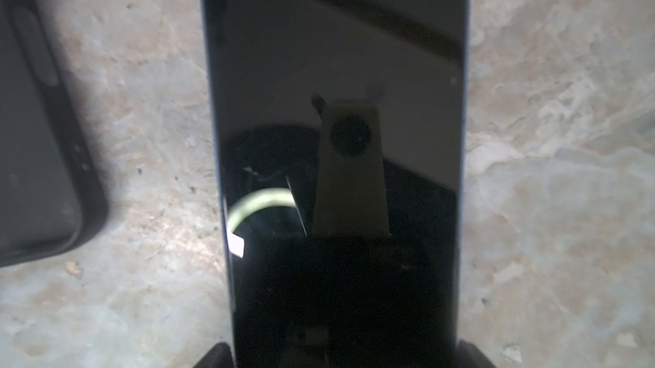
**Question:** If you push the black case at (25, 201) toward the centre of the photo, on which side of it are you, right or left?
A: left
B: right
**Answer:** A: left

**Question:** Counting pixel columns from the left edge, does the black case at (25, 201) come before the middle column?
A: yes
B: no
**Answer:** A: yes

